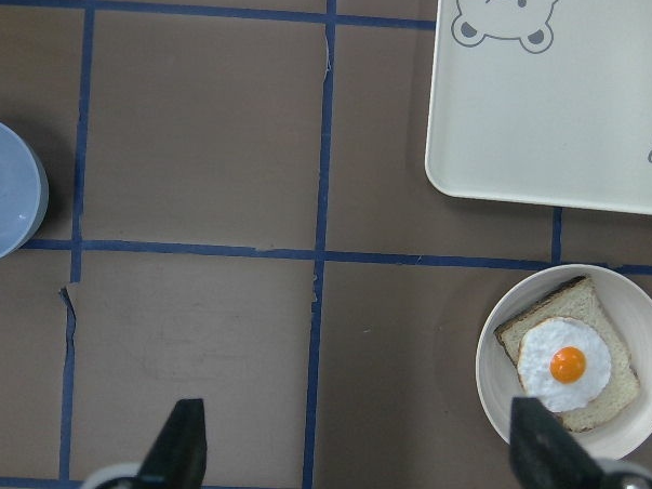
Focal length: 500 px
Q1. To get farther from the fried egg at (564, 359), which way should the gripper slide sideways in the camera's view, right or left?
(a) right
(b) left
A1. b

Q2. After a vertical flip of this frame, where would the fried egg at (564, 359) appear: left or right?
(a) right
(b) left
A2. a

